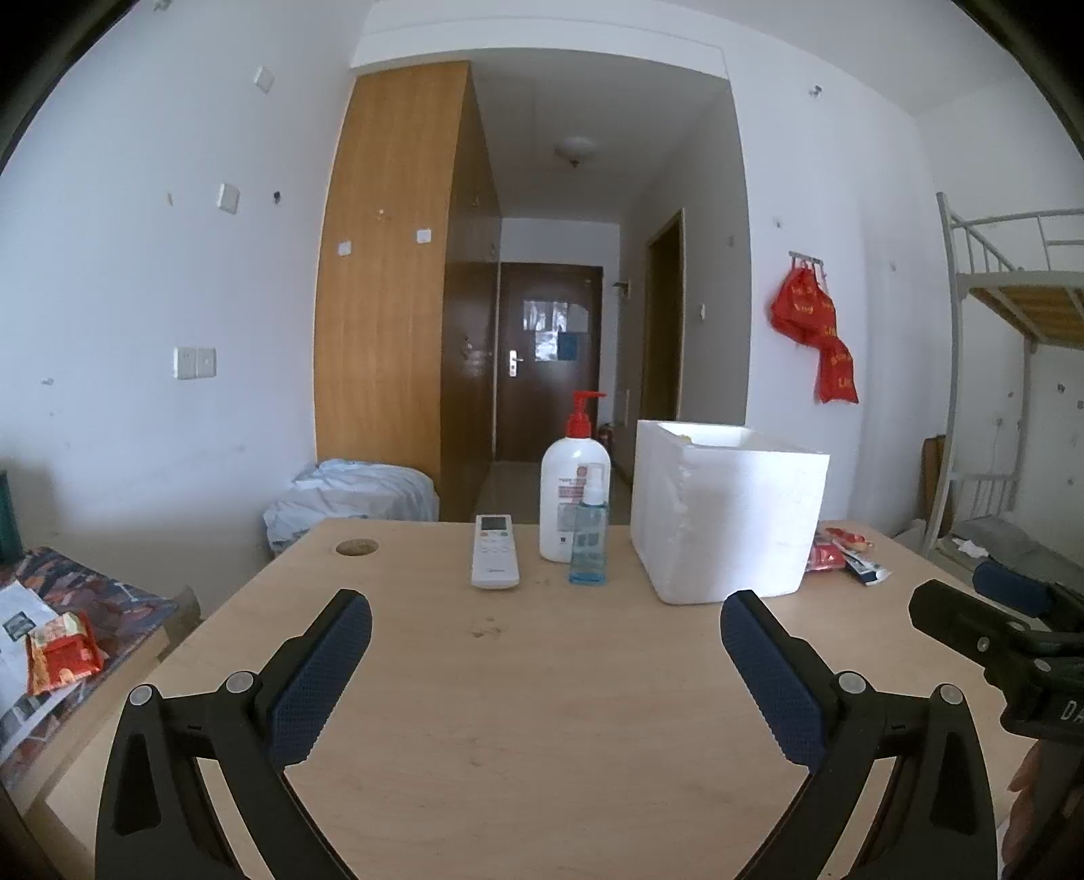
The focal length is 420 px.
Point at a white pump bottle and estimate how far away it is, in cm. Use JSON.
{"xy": [574, 490], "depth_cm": 46.1}
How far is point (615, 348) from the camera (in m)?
4.024
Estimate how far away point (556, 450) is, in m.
0.460
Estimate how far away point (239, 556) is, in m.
1.103
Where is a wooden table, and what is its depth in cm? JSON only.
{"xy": [529, 684], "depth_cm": 28.3}
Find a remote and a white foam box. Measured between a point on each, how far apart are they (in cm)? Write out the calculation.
Remote: pixel (496, 558), depth ≈ 45.1 cm
White foam box: pixel (729, 518), depth ≈ 36.5 cm
Difference across the image ≈ 23.3 cm
Depth difference = 45.1 - 36.5 = 8.6 cm
Straight-line distance = √(difference across the image² + depth difference²) = √(23.3² + 8.6²) = 24.8 cm
